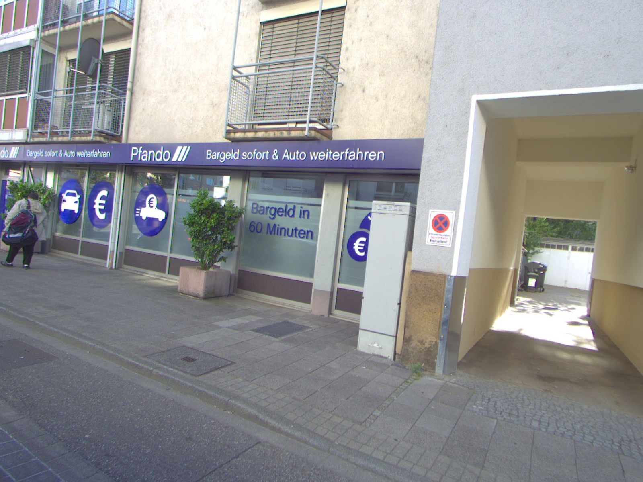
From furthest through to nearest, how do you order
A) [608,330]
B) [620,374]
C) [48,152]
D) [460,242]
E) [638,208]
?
[48,152] → [608,330] → [638,208] → [620,374] → [460,242]

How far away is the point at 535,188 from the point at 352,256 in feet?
31.2

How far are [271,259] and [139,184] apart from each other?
4.58 metres

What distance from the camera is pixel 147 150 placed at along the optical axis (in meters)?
8.75

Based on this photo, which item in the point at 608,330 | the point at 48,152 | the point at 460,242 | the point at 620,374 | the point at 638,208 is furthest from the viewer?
the point at 48,152

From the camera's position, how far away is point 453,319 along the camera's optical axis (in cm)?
442

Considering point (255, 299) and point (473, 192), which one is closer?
point (473, 192)

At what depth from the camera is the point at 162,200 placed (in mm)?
9315

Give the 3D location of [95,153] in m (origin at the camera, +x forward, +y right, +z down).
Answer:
(9.70, -5.37, -1.99)

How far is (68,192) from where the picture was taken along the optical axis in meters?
11.2

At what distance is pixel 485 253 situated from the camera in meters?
6.19

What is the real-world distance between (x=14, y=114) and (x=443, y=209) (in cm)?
1259

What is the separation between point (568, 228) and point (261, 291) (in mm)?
31479

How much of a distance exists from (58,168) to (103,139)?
9.95 feet

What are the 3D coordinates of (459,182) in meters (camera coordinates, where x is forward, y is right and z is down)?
(4.50, 1.58, -0.64)

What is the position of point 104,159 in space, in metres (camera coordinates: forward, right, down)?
(9.54, -5.08, -1.83)

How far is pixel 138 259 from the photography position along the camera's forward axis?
962cm

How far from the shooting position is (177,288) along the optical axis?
814cm

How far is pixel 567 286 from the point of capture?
83.4 feet

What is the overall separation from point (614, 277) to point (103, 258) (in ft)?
39.9

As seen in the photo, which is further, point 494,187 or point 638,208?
point 638,208

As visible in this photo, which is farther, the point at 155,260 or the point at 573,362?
the point at 155,260

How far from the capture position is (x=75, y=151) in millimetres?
10129
